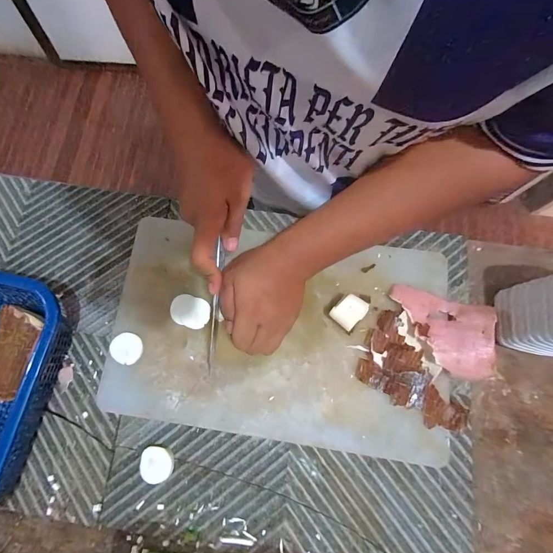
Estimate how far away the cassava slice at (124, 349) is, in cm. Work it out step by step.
Edge pixels: (108, 349), (143, 349)
Actual span: about 4.2 cm
Span in the image = 143 - 108 = 35 px
Focal length: about 310 px
Depth = focal length * actual span / span in the image = 310 * 4.2 / 35 = 37.2 cm
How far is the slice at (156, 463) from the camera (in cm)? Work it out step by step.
Edge pixels: (156, 445), (156, 484)
Actual span: about 4.4 cm
Span in the image = 484 - 445 = 39 px
Depth = focal length * actual span / span in the image = 310 * 4.4 / 39 = 35.0 cm
